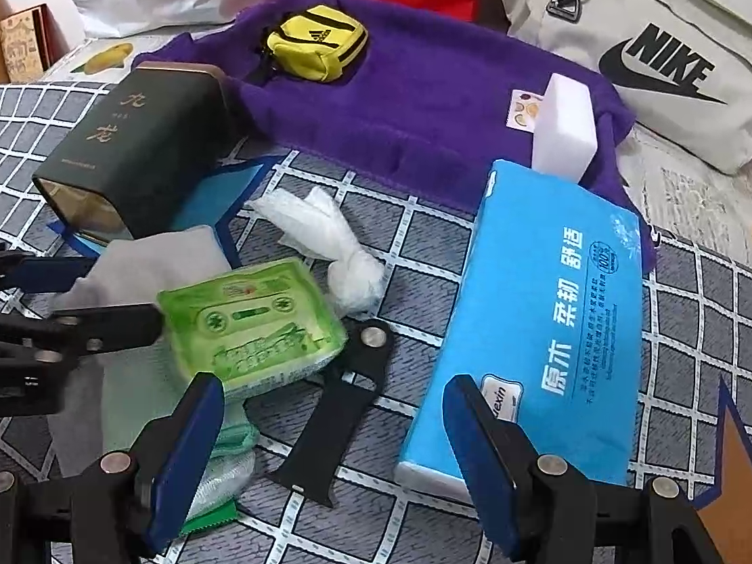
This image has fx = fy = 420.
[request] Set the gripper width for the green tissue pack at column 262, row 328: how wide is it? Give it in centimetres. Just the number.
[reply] 7.4
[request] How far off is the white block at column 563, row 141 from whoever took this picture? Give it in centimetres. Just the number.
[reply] 21.7
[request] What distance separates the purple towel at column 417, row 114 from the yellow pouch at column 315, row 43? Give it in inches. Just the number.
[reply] 4.2
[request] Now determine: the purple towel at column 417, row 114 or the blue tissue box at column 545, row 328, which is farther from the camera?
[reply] purple towel
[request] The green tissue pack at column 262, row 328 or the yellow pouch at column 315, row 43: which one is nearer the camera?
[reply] green tissue pack
